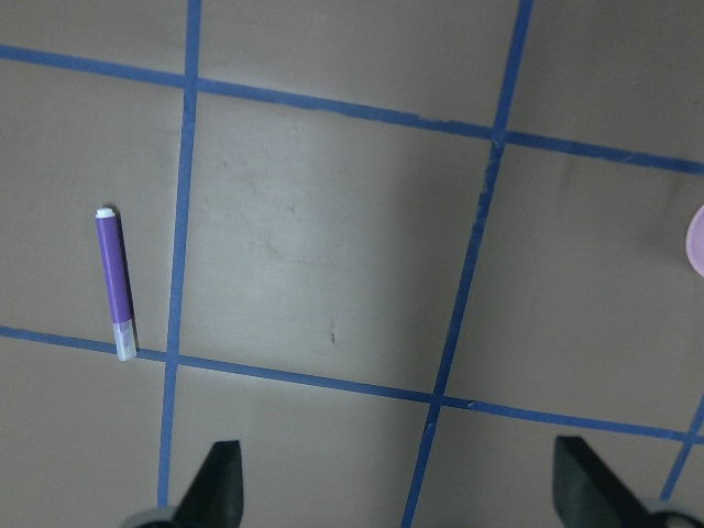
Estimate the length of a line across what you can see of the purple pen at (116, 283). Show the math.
True span ≈ 13.2 cm
Endpoints: (104, 208), (128, 358)
Span in pixels = sqrt((128 - 104)^2 + (358 - 208)^2) = 152 px
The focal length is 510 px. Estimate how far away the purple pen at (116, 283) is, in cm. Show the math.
Depth = focal length * true span / span in pixels = 510 * 13.2 / 152 = 44.3 cm
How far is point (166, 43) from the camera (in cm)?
37.9
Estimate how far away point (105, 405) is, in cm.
47.2
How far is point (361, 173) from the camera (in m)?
0.405
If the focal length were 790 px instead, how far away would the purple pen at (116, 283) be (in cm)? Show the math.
Depth = focal length * true span / span in pixels = 790 * 13.2 / 152 = 68.6 cm
